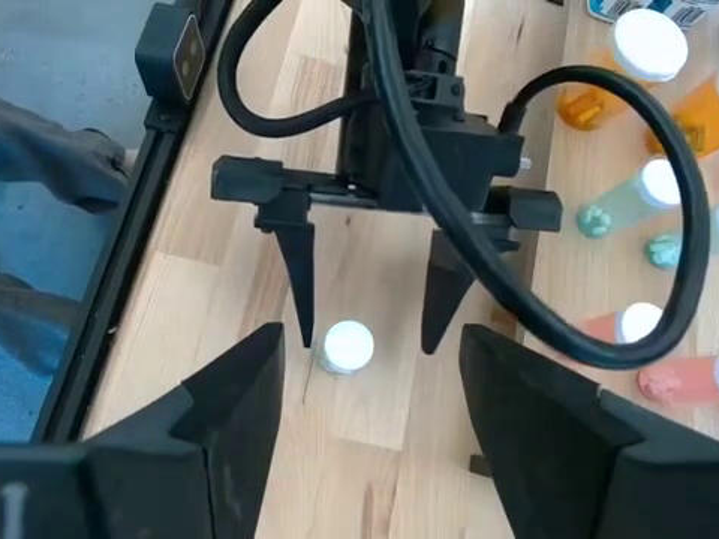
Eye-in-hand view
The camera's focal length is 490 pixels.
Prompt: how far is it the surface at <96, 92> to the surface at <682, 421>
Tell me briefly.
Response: Around 140.9 cm.

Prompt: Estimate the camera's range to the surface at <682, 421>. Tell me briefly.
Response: 30.3 cm or so.

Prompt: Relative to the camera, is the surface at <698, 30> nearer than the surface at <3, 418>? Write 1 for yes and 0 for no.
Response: 1

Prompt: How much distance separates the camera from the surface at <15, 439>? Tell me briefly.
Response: 94.8 cm.

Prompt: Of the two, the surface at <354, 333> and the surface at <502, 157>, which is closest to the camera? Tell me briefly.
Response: Pretty sure it's the surface at <502, 157>.

